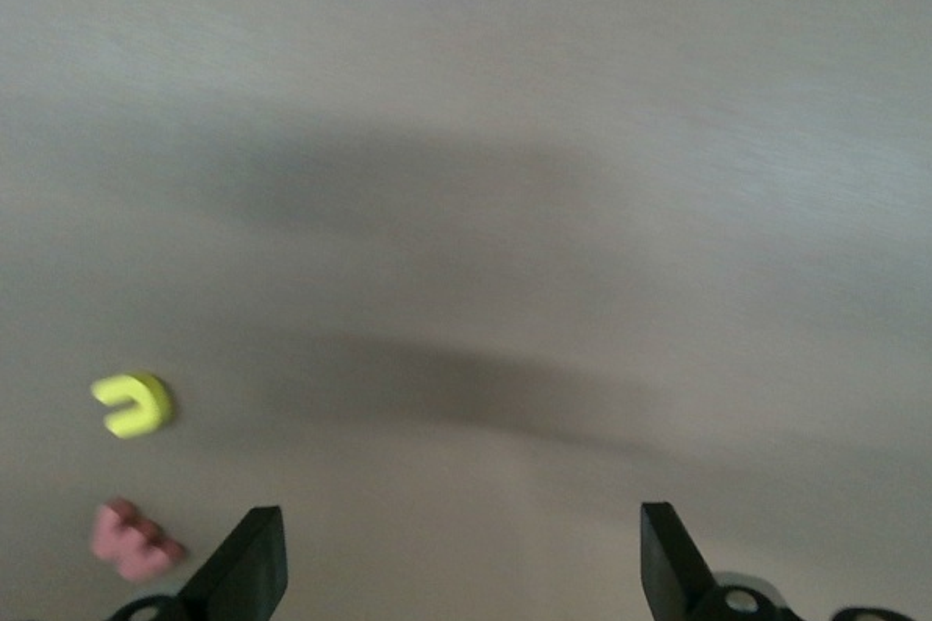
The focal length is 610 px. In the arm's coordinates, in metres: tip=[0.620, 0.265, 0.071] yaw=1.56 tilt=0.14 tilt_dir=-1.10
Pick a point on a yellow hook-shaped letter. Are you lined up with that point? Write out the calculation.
Yellow hook-shaped letter: at (136, 390)
Where the gripper would land: (498, 411)
Offset right in the image ≈ -0.147 m
Offset up in the image ≈ 0.006 m
Image right, in the arm's axes = (cos(yaw), sin(yaw)) = (cos(1.56), sin(1.56)) = (0.011, 1.000)
Image up, in the arm's axes = (-sin(yaw), cos(yaw)) = (-1.000, 0.011)
Move = offset right × image right + offset up × image up = -0.147 × (0.011, 1.000) + 0.006 × (-1.000, 0.011) = (-0.008, -0.147) m
Target = tip + move = (0.620, 0.265) + (-0.008, -0.147) = (0.612, 0.118) m
Length of the move = √((-0.008)² + (-0.147)²) = 0.147 m
Lined up (within 0.02 m)? 0.147 ≥ 0.02, so no
